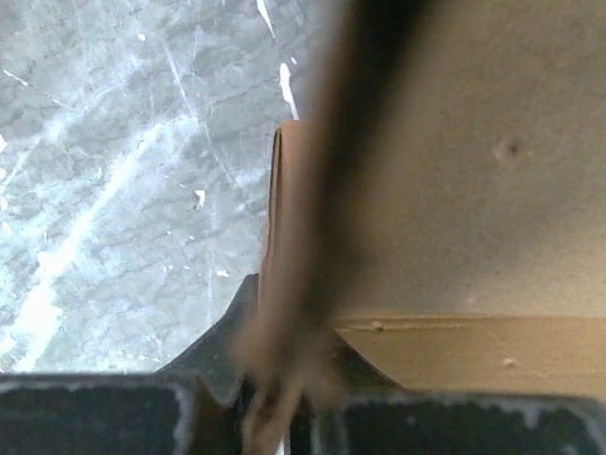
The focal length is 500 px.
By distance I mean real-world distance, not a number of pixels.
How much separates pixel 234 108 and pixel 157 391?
15.0 centimetres

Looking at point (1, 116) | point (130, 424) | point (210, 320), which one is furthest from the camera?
point (210, 320)

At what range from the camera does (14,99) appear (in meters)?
0.161

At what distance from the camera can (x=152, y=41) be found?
0.539 feet

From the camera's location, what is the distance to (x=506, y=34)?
167 millimetres

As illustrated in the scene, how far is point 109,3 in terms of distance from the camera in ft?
0.524

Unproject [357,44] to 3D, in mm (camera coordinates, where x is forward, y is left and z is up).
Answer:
(176, -19, 65)

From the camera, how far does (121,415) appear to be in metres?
0.033

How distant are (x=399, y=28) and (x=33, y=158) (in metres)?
0.136

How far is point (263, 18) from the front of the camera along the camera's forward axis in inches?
6.62

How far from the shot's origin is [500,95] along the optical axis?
16.3 cm

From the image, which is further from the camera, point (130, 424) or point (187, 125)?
point (187, 125)

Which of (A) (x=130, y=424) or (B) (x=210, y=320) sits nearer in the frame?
(A) (x=130, y=424)

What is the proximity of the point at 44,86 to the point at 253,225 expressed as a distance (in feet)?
0.282

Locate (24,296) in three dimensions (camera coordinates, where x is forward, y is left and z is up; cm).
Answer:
(17.6, 10.2, -2.5)

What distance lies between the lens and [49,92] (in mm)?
163

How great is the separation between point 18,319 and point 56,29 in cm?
10.4

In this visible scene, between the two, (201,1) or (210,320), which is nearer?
(201,1)

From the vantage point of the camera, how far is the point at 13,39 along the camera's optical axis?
0.517 feet

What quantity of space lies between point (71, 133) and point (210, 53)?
0.055m

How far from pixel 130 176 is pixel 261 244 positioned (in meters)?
0.053

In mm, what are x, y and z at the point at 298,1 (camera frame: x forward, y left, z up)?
(169, 2, 77)

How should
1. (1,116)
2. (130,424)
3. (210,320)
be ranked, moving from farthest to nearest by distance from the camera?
(210,320) > (1,116) > (130,424)
